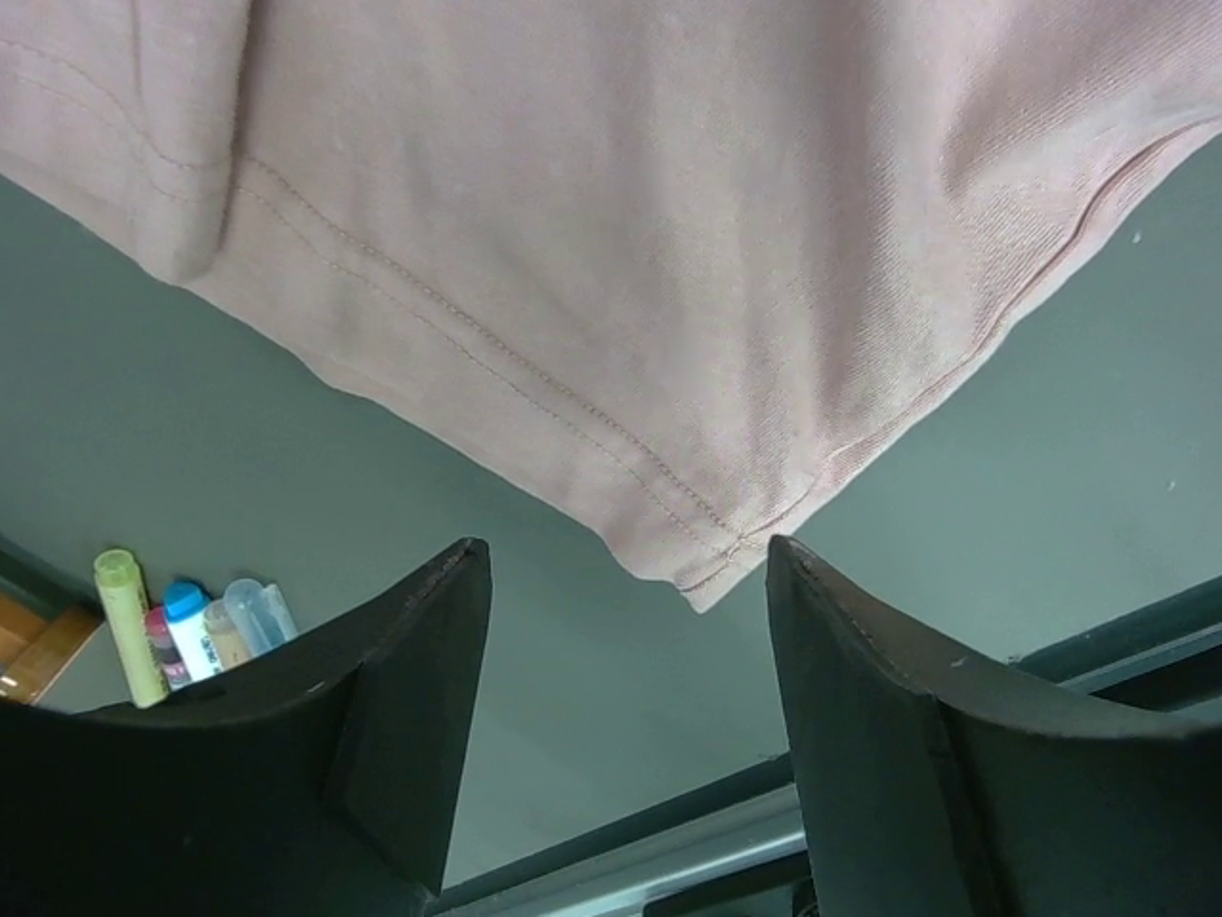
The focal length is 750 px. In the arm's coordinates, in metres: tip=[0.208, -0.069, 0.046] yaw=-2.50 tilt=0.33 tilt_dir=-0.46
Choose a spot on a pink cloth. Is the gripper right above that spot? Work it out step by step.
Pink cloth: at (673, 253)
Where the gripper would land: (647, 465)
Error right in the image ≈ 0.005 m
Error up in the image ≈ 0.050 m
Image right, in the arm's axes = (cos(yaw), sin(yaw)) = (cos(-2.50), sin(-2.50)) = (-0.801, -0.598)
Image up, in the arm's axes = (-sin(yaw), cos(yaw)) = (0.598, -0.801)
Move = error right × image right + error up × image up = 0.005 × (-0.801, -0.598) + 0.050 × (0.598, -0.801) = (0.026, -0.043) m
Goal = tip + move = (0.208, -0.069) + (0.026, -0.043) = (0.234, -0.112) m
Distance to move = √(0.026² + (-0.043)²) = 0.050 m
Lined up (within 0.02 m)? 0.050 ≥ 0.02, so no
